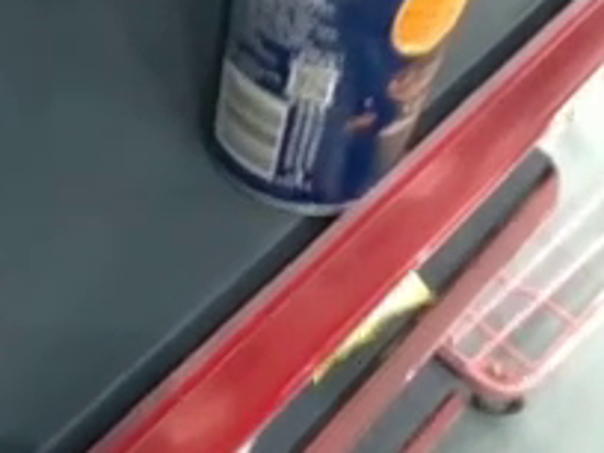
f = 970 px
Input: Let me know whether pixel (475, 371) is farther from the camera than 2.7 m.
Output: Nope
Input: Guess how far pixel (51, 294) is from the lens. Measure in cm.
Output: Around 27.8 cm
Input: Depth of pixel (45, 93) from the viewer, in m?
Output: Around 0.319 m
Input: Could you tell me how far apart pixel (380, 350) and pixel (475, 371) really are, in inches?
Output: Around 21.2 in
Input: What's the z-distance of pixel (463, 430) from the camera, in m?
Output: Around 1.380 m
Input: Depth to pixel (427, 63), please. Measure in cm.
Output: Around 27.9 cm
